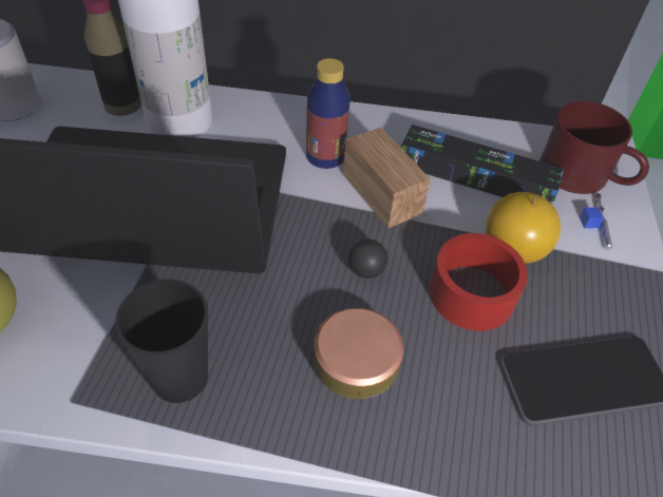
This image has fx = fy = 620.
Which has more distance from the camera: the cup near (167,328) or the cube near (591,217)? Answer in JSON.
Answer:
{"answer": "cube"}
nearer the camera? point (2,49) or point (376,371)
Answer in JSON.
Answer:
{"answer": "point (376,371)"}
What distance is the box near (480,165) from the camera at, in inches? Answer in JSON.
Answer:
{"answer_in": 29.8}
Can you see whether point (612,65) or point (83,298) is farther from the camera? Answer in JSON.
Answer:
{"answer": "point (612,65)"}
For this image, is point (117,98) less than 50 in away from the camera? Answer in JSON.
Answer:
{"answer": true}
Report the depth value at point (200,88). [inches] Answer in JSON.
Answer:
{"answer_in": 30.5}
